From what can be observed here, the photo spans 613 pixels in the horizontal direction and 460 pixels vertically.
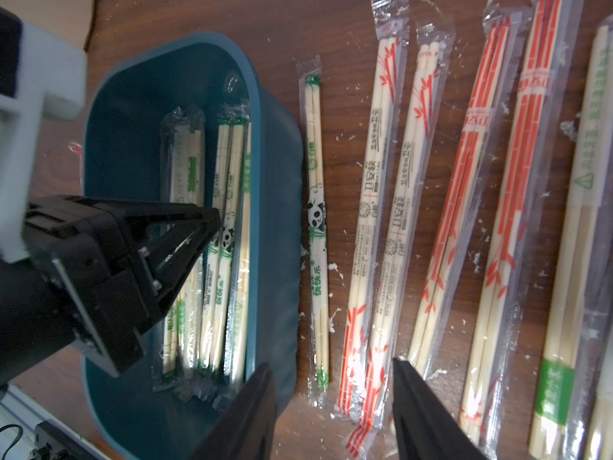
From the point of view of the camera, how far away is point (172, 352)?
0.776 feet

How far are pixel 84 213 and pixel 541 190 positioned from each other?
0.229m

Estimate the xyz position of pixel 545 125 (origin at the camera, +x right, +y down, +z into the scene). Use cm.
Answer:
(12.6, -5.1, 12.9)

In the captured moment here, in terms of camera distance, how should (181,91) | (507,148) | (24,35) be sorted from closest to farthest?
(24,35) → (507,148) → (181,91)

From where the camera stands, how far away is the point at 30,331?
0.118 m

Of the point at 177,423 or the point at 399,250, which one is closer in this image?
the point at 399,250

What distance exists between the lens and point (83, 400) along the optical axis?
0.340 metres

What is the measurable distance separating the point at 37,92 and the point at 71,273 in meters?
0.071

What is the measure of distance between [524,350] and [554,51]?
14.6 cm

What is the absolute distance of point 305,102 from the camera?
7.52 inches

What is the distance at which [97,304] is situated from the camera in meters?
0.122

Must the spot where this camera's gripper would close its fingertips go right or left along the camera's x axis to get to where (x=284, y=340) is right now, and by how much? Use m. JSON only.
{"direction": "left", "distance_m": 0.024}

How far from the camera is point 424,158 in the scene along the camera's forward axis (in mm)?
157

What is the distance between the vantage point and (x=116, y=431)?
0.614 feet

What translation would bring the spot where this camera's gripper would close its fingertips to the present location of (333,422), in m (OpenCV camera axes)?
(0.010, 0.075, 0.087)

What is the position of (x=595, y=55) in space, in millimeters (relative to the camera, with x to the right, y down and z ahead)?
(142, -80, 119)

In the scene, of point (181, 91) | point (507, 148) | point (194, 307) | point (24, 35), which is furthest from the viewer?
point (194, 307)

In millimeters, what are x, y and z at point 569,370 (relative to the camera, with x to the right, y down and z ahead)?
(130, 65, 120)

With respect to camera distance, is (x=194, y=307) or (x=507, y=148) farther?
(x=194, y=307)

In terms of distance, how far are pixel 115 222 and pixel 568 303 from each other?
0.736 feet

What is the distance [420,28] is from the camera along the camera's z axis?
0.541 ft

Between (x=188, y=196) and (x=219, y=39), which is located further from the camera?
(x=188, y=196)

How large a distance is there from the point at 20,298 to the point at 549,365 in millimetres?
247

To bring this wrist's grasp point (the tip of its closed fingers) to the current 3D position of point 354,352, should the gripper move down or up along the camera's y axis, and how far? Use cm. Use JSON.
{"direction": "down", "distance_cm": 2.6}

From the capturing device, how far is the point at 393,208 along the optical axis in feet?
0.536

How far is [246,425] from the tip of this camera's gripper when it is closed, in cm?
4.3

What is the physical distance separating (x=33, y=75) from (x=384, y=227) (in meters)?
0.182
